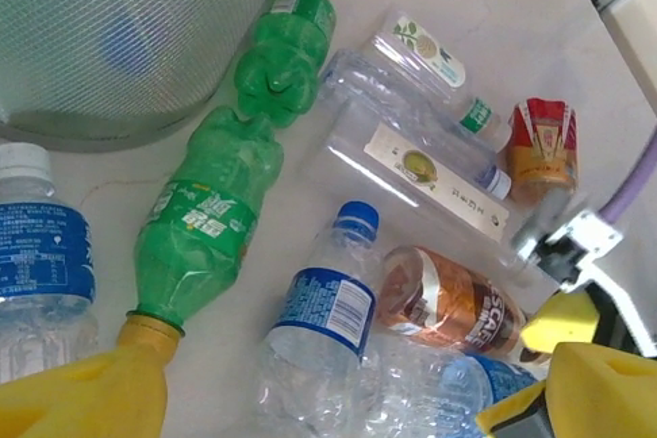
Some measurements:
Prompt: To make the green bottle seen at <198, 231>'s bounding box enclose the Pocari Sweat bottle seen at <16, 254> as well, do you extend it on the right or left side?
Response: Left

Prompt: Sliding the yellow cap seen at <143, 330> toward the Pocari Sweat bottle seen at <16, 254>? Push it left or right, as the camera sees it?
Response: Left

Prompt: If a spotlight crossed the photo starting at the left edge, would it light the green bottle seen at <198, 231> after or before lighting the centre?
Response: Before

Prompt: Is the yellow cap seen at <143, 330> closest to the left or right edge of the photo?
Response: Left

